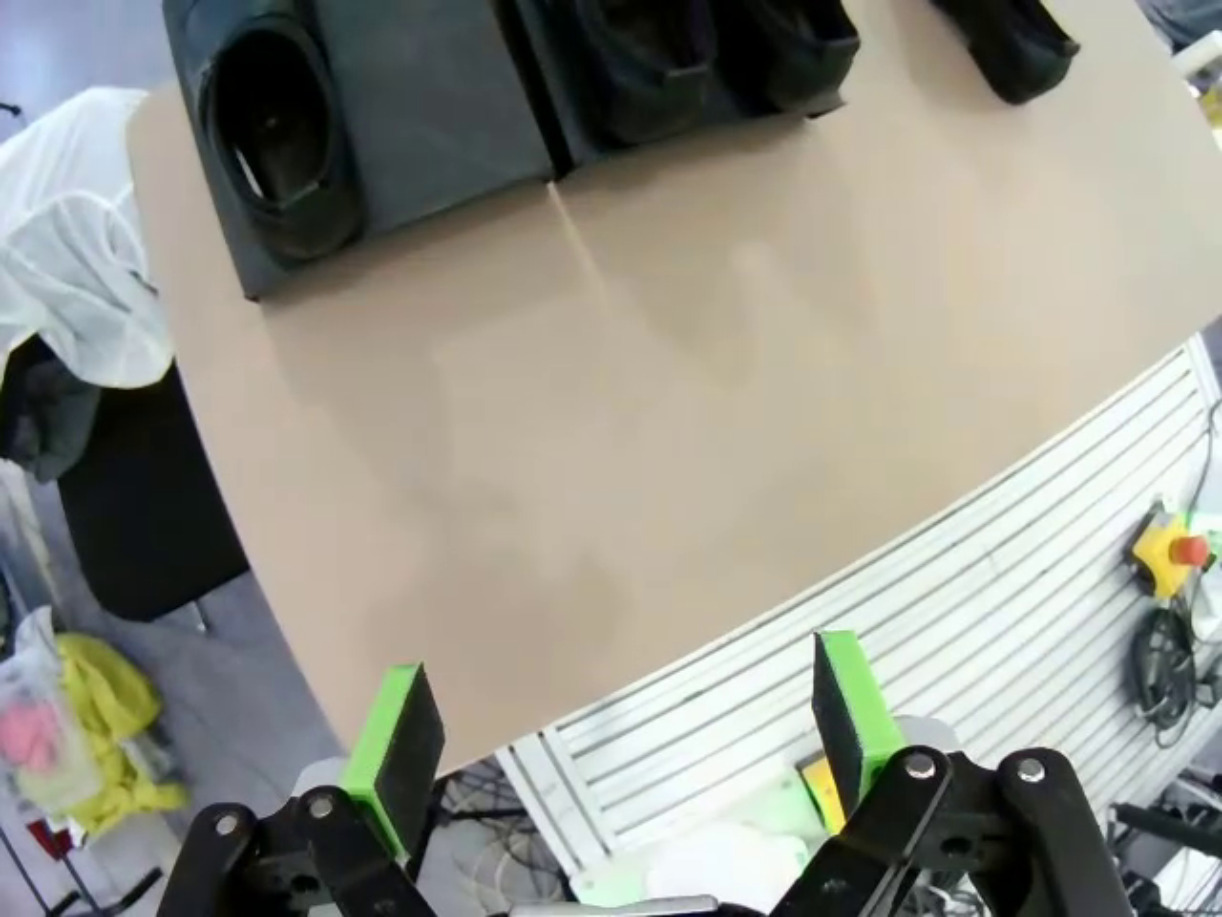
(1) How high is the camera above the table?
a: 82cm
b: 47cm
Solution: b
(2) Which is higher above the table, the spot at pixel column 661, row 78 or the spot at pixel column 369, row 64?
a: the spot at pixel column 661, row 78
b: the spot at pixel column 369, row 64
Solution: a
